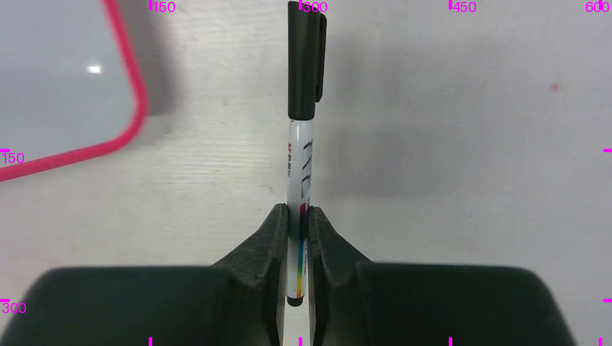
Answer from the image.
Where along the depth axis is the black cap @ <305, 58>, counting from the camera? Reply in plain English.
In this image, the depth of the black cap @ <305, 58> is roughly 111 millimetres.

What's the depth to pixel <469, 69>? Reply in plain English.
Along the camera's viewing axis, pixel <469, 69> is 170 millimetres out.

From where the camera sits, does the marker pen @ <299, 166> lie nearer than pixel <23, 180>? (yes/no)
yes

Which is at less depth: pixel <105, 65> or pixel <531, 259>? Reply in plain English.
Of pixel <105, 65> and pixel <531, 259>, the camera is closer to pixel <105, 65>.

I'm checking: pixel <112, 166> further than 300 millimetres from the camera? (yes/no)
no

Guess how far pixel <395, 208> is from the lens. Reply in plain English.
The picture puts pixel <395, 208> at a depth of 199 millimetres.

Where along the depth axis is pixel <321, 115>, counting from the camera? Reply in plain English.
In camera coordinates, pixel <321, 115> has a depth of 179 millimetres.

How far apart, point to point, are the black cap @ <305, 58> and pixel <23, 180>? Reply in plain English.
Measured in 3D, the distance from the black cap @ <305, 58> to pixel <23, 180> is 202 millimetres.

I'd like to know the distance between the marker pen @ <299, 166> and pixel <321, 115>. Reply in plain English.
A string stretched from the marker pen @ <299, 166> to pixel <321, 115> would measure 59 millimetres.

